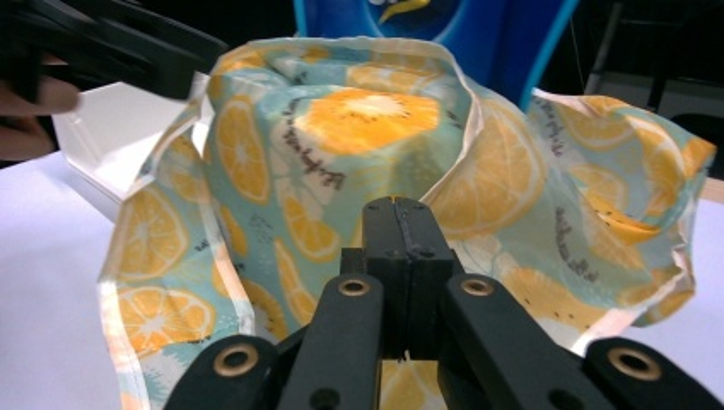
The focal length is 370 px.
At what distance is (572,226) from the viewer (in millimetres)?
141

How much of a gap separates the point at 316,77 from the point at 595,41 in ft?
6.31

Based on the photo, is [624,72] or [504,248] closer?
[504,248]

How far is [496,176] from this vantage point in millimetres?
128

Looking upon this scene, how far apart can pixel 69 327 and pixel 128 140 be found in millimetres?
301

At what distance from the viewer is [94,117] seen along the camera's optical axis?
0.45 metres

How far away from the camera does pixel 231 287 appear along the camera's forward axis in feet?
0.60

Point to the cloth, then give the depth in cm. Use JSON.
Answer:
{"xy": [340, 152], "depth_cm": 14.2}

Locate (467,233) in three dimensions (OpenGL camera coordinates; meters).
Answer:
(0.038, -0.010, -0.132)

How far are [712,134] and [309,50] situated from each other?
1.11 metres

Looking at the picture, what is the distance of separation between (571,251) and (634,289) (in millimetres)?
26

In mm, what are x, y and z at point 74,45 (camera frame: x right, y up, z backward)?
(-116, 65, -149)

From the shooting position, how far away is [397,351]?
8.2 cm

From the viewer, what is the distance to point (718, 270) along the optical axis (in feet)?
0.93

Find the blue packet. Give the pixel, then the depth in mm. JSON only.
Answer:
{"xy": [427, 26], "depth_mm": 189}

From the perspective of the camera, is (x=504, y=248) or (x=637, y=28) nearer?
(x=504, y=248)

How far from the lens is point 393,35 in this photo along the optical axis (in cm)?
20.3

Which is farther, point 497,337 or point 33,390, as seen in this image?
point 33,390

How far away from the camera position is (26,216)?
37.4 centimetres
